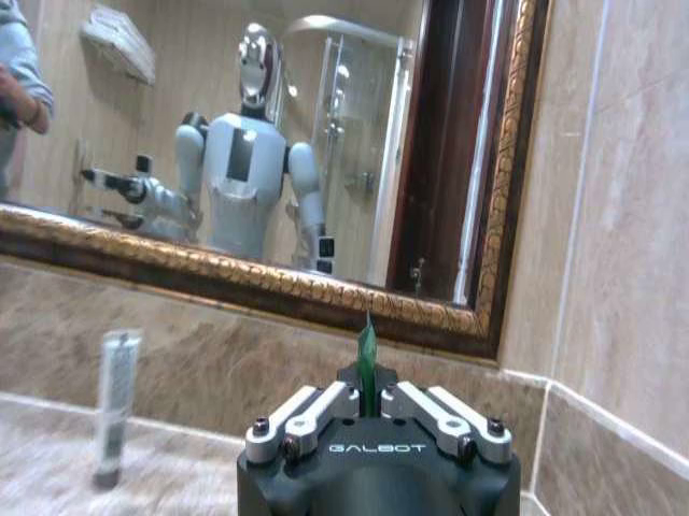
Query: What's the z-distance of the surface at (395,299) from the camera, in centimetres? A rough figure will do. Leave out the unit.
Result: 46
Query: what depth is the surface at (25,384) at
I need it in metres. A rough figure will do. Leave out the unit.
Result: 0.44
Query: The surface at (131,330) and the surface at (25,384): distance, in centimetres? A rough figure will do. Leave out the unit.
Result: 14
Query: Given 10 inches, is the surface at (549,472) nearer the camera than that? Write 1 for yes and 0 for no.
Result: 0
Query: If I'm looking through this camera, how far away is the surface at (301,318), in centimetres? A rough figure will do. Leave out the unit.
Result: 46
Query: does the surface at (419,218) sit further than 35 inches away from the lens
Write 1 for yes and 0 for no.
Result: 1
